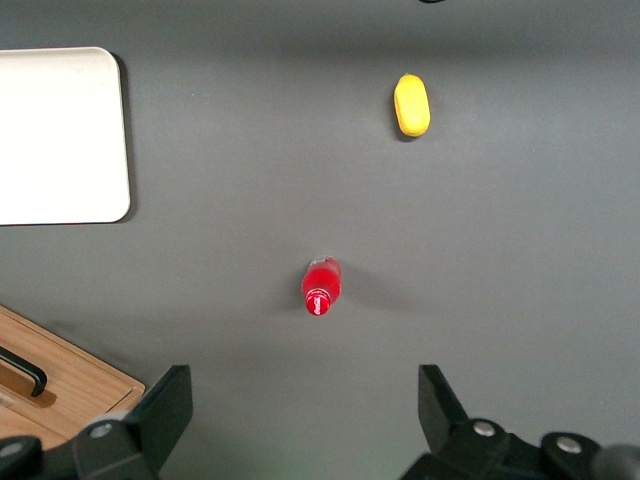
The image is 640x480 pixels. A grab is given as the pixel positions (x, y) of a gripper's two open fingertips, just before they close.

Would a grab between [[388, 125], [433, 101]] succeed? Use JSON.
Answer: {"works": true}

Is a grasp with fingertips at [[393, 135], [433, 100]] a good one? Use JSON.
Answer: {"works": true}

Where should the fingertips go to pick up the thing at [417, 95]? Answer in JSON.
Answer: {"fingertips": [[387, 111], [430, 102]]}

